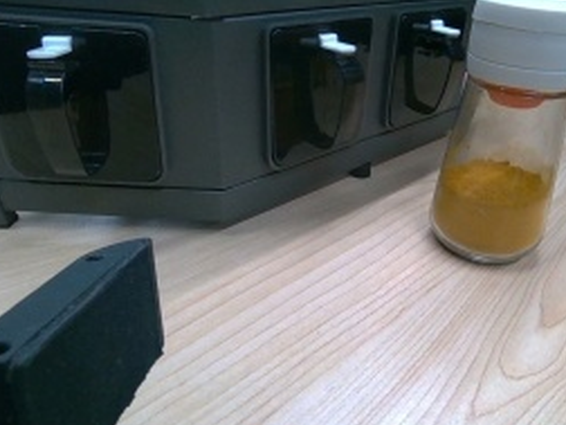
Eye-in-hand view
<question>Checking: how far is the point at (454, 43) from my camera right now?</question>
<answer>0.349 meters</answer>
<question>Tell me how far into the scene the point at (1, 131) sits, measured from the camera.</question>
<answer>0.278 meters</answer>
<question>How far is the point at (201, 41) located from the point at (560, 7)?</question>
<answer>0.170 meters</answer>
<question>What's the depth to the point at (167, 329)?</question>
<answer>0.236 meters</answer>
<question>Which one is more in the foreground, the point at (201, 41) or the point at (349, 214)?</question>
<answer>the point at (201, 41)</answer>
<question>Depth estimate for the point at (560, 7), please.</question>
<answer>0.212 meters</answer>
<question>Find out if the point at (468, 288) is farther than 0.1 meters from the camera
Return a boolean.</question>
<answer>true</answer>
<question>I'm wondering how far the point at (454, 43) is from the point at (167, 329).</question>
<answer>0.278 meters</answer>
